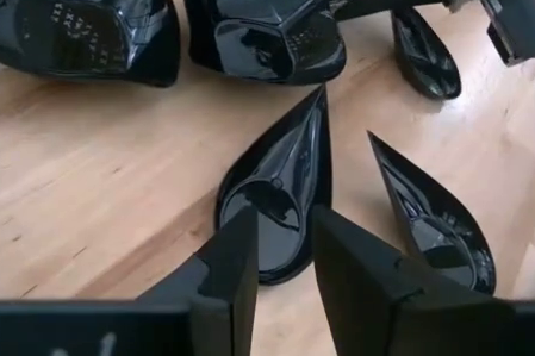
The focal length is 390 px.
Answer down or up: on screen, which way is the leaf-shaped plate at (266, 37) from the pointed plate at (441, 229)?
up
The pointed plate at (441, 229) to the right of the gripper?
yes
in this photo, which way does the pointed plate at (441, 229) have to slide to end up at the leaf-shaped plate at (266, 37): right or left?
left
